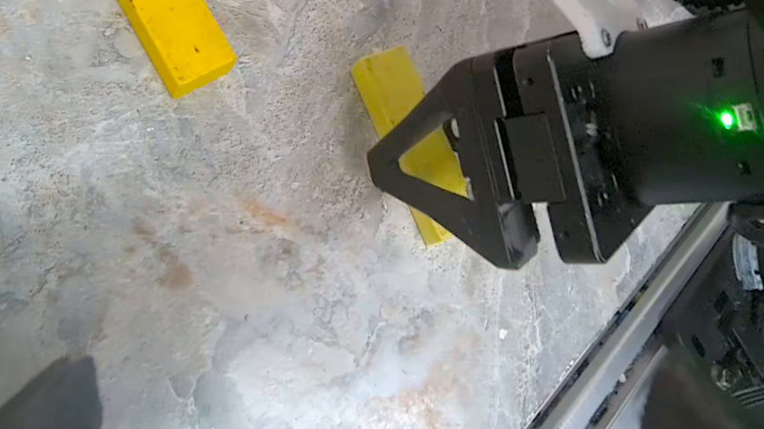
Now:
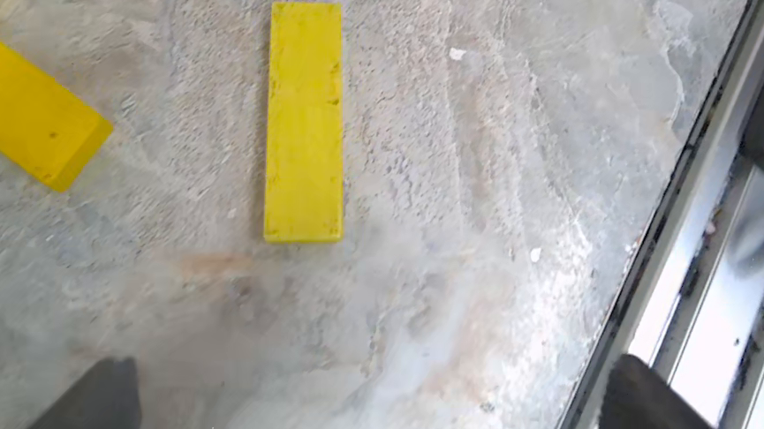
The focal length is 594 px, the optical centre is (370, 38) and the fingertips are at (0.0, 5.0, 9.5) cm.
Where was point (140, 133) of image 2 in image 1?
[247, 87]
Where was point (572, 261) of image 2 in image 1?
[526, 352]
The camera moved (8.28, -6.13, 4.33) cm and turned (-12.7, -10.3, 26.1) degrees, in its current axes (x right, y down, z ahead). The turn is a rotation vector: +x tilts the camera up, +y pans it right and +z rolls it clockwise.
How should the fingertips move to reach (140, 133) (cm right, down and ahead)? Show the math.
Match in image 1: (247, 87)
Lens distortion: small
Without the rotation = (247, 87) rotated by (12.7, 10.3, -26.1) degrees = (356, -16)
Disparity in x = 356 - 140 = 216 px
Pixels from centre = 356 - 370 = -14 px
Depth = (focal length × move right - pixels from centre × move ahead) / disparity = (594 × 8.28 - (-14) × 4.33) / 216 = (4918.32 - (-60.62)) / 216 = 4978.94 / 216 = 23.1 cm
Right of the camera ≈ -8.9 cm
Down from the camera ≈ 3.4 cm
From the fingertips = (right, down, depth) - fingertips = (-8.9, 3.4, 23.1) - (0.0, 5.0, 9.5) = (-8.9, -1.6, 13.6) cm
Would the fingertips close on that exact spot? no
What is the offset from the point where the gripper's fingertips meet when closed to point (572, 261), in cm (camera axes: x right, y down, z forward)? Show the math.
Match in image 1: (526, 352)
Lens distortion: small
Without the rotation = (526, 352) rotated by (12.7, 10.3, -26.1) degrees = (725, 99)
Disparity in y = 99 - 261 = -162 px
Pixels from centre = 99 - 38 = 61 px
Depth = (focal length × move down - pixels from centre × move ahead) / disparity = (594 × (-6.13) - 61 × 4.33) / (-162) = (-3641.22 - 264.13) / (-162) = -3905.35 / (-162) = 24.1 cm
Right of the camera ≈ 8.3 cm
Down from the camera ≈ 8.5 cm
From the fingertips = (right, down, depth) - fingertips = (8.3, 8.5, 24.1) - (0.0, 5.0, 9.5) = (8.3, 3.5, 14.6) cm
Would the fingertips close on that exact spot? no
